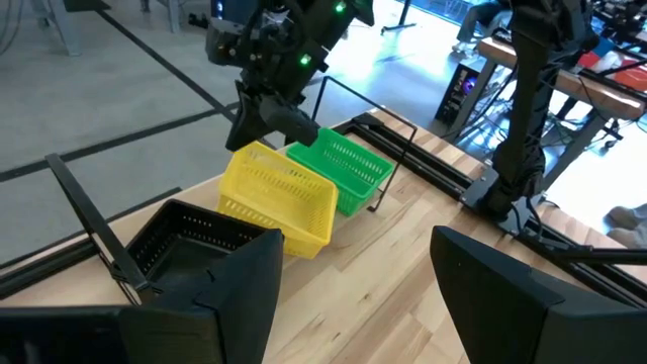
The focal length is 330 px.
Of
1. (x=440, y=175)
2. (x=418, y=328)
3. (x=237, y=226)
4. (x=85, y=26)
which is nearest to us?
(x=237, y=226)

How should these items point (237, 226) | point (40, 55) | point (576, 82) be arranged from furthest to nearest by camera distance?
point (40, 55) > point (576, 82) > point (237, 226)

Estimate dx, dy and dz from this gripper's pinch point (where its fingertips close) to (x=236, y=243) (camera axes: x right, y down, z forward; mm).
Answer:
(-129, 57, 320)

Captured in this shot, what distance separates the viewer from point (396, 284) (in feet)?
1.688

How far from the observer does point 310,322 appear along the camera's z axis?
0.445m

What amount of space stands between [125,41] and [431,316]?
11.034ft

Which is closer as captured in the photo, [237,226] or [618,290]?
[237,226]

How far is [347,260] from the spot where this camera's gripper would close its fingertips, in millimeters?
435

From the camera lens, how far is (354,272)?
516mm

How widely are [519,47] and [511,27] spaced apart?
0.028 m

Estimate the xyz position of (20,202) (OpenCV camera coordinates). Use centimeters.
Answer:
(-139.6, 8.1, 147.8)

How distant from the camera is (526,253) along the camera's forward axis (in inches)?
24.26

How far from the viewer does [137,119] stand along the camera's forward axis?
208.0cm

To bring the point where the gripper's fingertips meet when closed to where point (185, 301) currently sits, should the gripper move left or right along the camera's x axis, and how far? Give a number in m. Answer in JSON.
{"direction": "left", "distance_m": 0.036}

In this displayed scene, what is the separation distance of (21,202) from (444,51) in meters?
4.475

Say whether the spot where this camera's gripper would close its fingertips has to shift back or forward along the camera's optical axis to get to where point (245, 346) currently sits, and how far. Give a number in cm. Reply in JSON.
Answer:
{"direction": "back", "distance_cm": 3.7}

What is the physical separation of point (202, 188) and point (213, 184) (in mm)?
20

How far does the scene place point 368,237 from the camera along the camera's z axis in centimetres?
57.5

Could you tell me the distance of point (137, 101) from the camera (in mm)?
2227

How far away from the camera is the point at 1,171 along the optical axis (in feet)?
5.202

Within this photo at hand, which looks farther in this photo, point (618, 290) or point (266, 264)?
point (618, 290)

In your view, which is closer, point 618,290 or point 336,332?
point 336,332

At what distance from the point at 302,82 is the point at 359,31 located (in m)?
4.307

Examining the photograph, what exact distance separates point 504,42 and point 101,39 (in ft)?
10.171

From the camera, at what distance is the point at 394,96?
3.026 metres

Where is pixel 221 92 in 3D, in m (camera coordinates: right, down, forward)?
(-0.809, -0.714, 2.519)

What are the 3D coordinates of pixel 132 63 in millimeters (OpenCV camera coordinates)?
(-1546, -972, 2588)
